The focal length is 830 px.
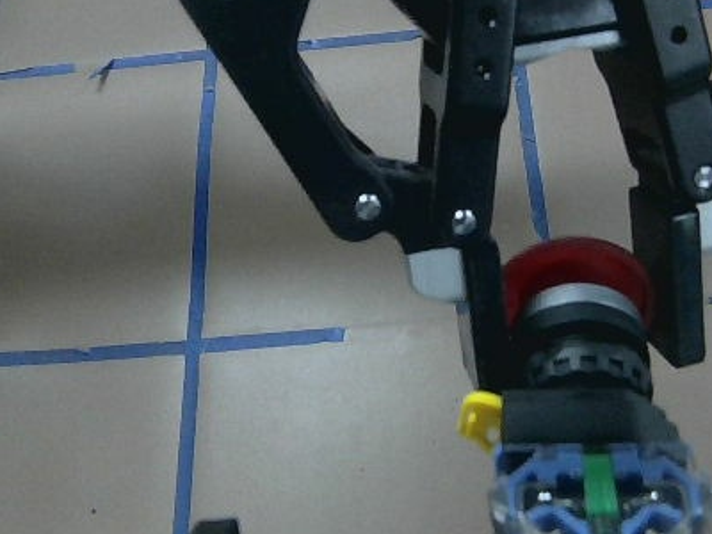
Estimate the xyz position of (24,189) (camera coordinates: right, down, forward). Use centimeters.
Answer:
(-24.8, -5.8, 64.2)

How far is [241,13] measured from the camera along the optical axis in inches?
6.00

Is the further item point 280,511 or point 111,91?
point 111,91

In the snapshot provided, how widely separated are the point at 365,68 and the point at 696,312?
483 millimetres

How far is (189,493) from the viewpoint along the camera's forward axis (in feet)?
1.74

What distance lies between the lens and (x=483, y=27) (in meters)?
0.15

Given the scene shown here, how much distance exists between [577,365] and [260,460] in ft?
1.29

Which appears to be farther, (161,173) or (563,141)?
(161,173)

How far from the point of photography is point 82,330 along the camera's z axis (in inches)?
23.08

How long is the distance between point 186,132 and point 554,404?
52.3 centimetres

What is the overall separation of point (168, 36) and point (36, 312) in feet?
0.80

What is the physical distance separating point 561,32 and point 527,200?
41.6cm

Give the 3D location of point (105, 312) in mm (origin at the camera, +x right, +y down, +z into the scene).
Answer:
(-171, 31, 589)

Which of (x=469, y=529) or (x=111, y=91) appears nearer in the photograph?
(x=469, y=529)

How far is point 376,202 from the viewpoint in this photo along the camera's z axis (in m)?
0.17

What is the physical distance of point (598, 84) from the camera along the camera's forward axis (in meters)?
0.59

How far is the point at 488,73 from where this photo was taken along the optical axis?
6.19 inches

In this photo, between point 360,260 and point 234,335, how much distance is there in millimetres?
98

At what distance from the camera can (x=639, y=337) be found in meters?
0.17

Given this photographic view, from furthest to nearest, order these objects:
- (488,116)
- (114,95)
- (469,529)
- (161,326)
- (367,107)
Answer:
(114,95) → (367,107) → (161,326) → (469,529) → (488,116)

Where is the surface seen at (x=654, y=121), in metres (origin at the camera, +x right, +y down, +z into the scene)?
(0.063, -0.031, 0.169)

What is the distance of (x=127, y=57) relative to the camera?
67.7cm

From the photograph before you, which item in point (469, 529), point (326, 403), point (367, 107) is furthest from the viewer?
point (367, 107)
